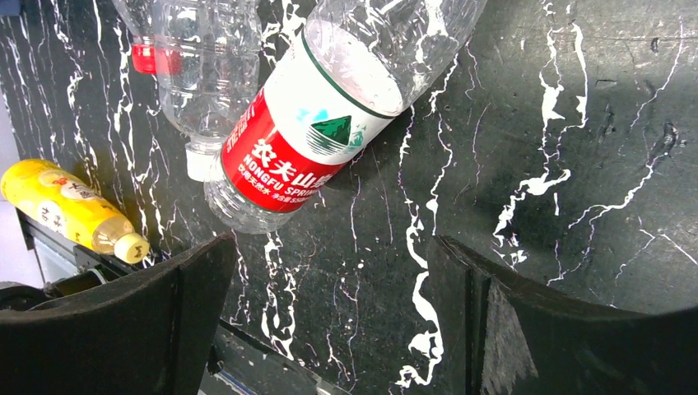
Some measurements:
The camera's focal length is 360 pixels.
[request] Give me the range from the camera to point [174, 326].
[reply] 99 millimetres.
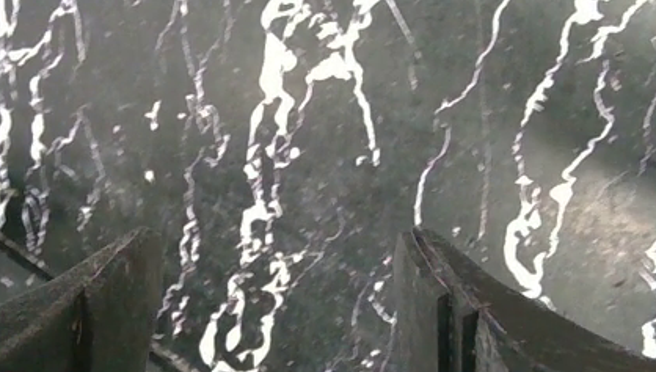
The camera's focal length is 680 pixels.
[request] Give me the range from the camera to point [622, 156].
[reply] 250 millimetres.
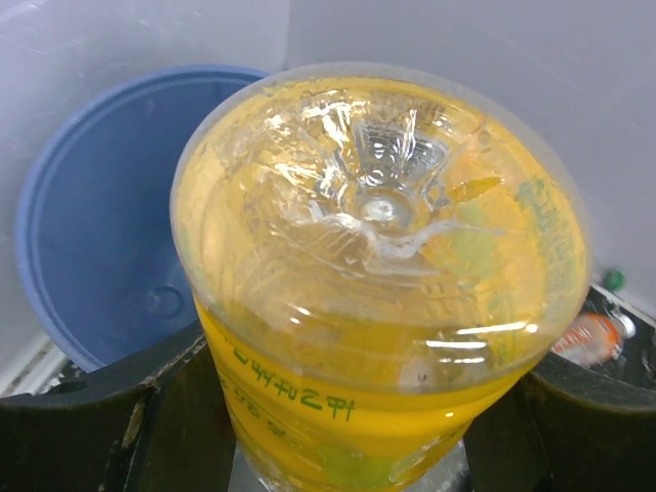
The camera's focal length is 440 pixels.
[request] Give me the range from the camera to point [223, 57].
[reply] 506 millimetres.
